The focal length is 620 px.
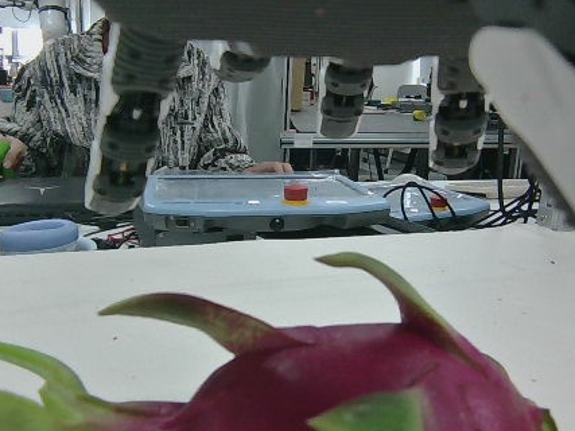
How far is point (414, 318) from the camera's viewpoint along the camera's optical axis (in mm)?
191

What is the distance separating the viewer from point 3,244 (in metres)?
0.73

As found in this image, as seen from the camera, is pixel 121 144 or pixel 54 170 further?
pixel 54 170

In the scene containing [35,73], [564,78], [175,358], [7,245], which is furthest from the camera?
[35,73]

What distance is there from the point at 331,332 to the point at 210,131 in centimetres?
139.6

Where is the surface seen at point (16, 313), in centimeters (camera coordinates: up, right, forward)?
(-6.7, -18.6, 42.9)

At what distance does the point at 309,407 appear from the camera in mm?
161

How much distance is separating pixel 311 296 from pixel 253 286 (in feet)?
0.16

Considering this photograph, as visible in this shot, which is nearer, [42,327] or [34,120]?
[42,327]

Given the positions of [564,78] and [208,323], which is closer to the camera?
[564,78]

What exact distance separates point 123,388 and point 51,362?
13.4 centimetres

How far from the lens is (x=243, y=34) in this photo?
9.5cm

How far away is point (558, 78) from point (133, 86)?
0.396 ft

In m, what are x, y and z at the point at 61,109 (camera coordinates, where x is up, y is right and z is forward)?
(0.267, -0.571, 1.568)

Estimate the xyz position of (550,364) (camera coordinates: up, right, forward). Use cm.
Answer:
(-9.3, 16.3, 38.8)

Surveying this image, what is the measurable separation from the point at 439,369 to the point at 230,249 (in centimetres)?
43.0

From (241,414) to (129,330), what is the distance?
0.860ft

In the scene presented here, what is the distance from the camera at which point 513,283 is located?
53.2 cm

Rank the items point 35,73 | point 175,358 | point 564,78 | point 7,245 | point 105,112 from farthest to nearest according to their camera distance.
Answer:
point 35,73
point 7,245
point 175,358
point 105,112
point 564,78

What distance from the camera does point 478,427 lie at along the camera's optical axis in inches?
6.30

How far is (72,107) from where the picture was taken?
1.56 m

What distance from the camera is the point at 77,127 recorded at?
1555 mm

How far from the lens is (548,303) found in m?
0.49
